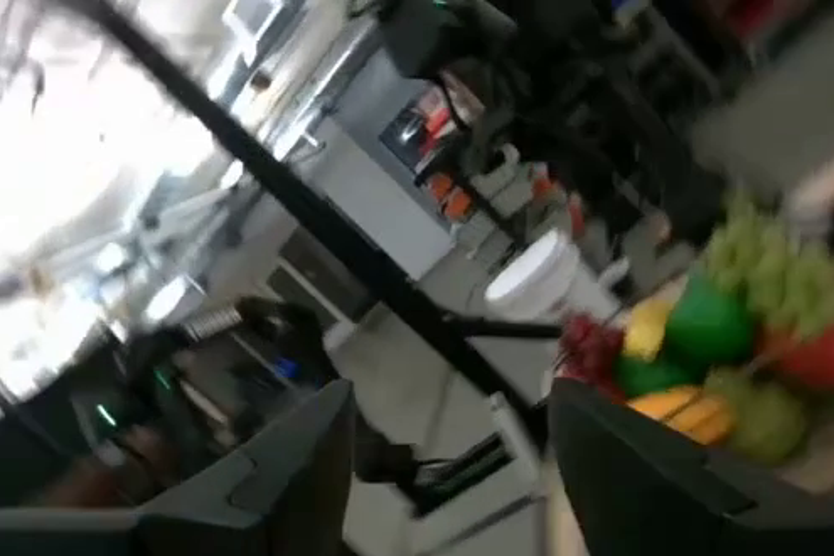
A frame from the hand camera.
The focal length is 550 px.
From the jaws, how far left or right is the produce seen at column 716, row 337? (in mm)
I'd say 259 millimetres to the right.
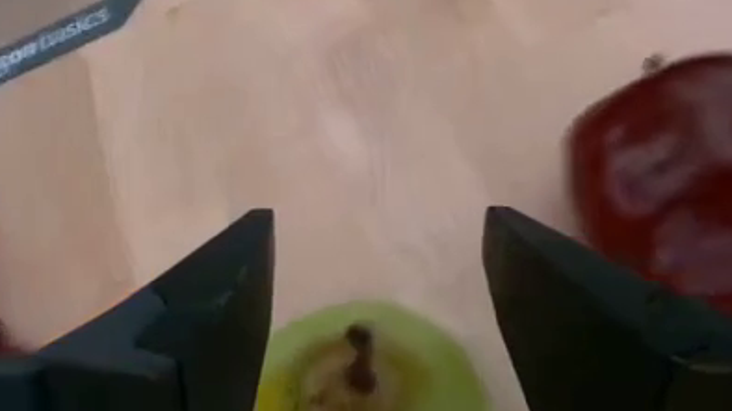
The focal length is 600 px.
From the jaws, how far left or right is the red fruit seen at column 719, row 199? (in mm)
I'd say 84 millimetres to the right.
